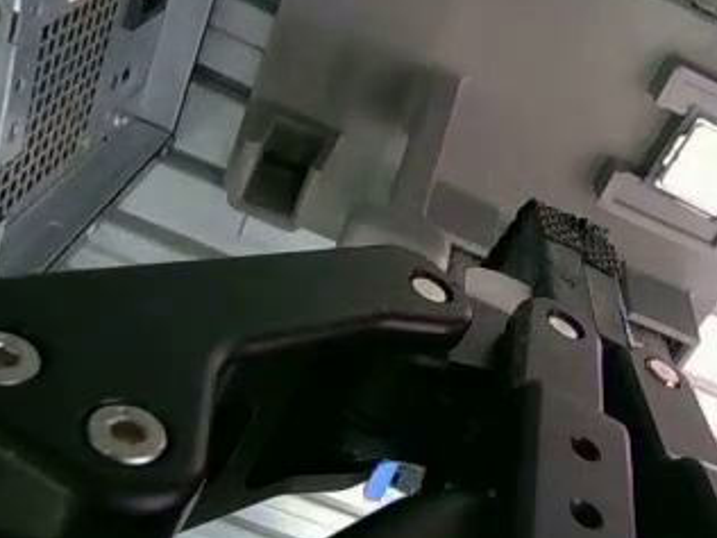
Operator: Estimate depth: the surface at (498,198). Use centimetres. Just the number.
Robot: 37.5
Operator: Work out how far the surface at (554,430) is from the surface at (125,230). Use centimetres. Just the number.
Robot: 35.4
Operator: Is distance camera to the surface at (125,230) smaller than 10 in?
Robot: nope
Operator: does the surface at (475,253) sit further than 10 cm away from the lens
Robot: yep
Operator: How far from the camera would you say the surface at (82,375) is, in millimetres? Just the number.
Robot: 81
